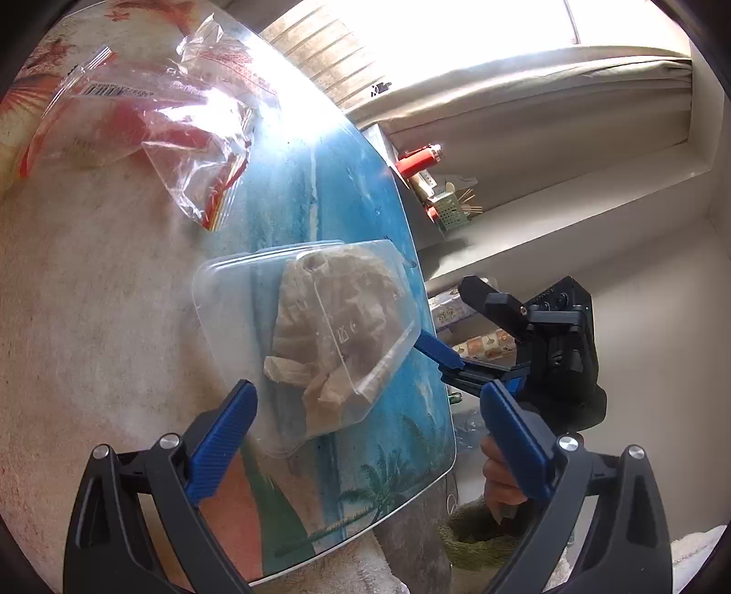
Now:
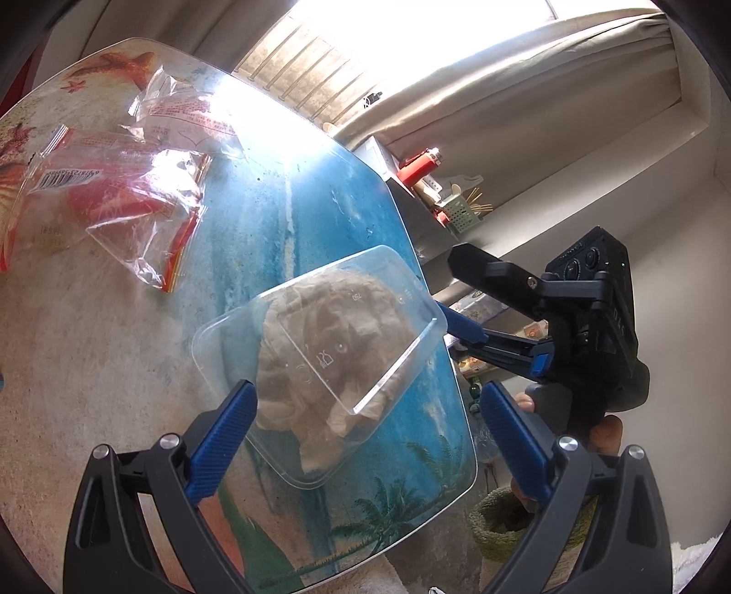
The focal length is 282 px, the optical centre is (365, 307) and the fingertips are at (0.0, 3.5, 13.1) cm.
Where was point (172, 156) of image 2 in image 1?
[223, 98]
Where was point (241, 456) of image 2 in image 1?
[265, 410]
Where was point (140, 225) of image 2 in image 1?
[186, 157]
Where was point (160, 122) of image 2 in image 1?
[206, 67]
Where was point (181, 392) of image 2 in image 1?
[210, 336]
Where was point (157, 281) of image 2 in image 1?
[198, 217]
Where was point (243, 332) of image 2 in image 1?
[273, 284]
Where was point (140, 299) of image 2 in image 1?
[174, 233]
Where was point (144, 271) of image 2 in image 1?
[185, 204]
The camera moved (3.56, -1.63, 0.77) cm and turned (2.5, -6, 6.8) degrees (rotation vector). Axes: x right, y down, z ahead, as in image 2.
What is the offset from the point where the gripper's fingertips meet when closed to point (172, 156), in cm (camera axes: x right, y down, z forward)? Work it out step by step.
Same point in image 1: (223, 98)
Lens distortion: too large to triangulate
Estimated depth ≈ 13.3 cm
Right of the camera ≈ -12.7 cm
Down from the camera ≈ -10.0 cm
Offset = (right, down, depth) - fingertips = (-12.7, -10.0, 13.3) - (0.0, 3.5, 13.1) = (-12.7, -13.5, 0.2) cm
If I closed now, would that point be between the fingertips? no
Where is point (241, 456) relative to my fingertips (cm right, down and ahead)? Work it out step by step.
Same point in image 1: (265, 410)
Lens distortion: too large to triangulate
Estimated depth ≈ 12.4 cm
Right of the camera ≈ -6.5 cm
Down from the camera ≈ 7.9 cm
Offset = (right, down, depth) - fingertips = (-6.5, 7.9, 12.4) - (0.0, 3.5, 13.1) = (-6.5, 4.4, -0.7) cm
If I closed now, would that point be between the fingertips? no
